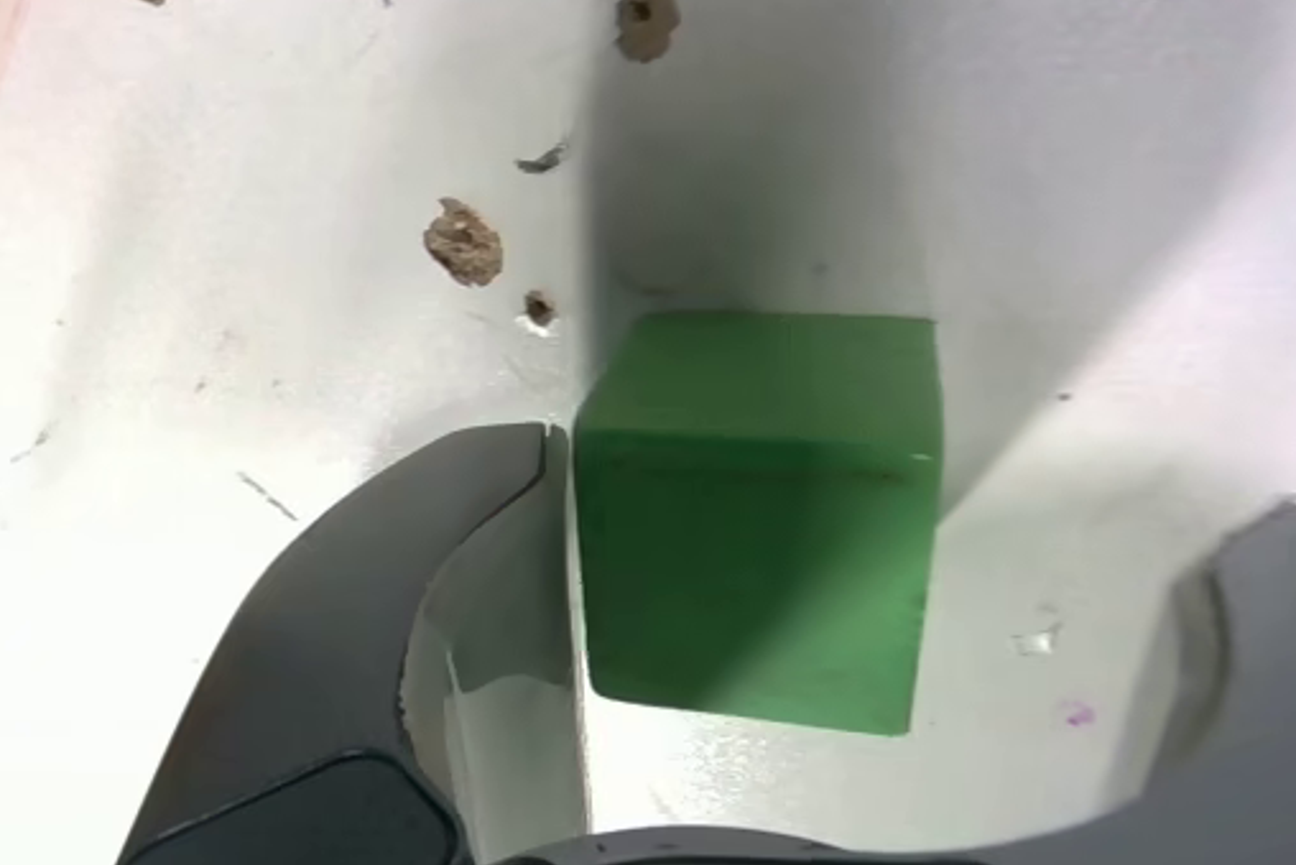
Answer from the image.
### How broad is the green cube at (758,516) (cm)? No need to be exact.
It measures about 4 cm.

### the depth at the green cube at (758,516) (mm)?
The camera is 104 mm from the green cube at (758,516).

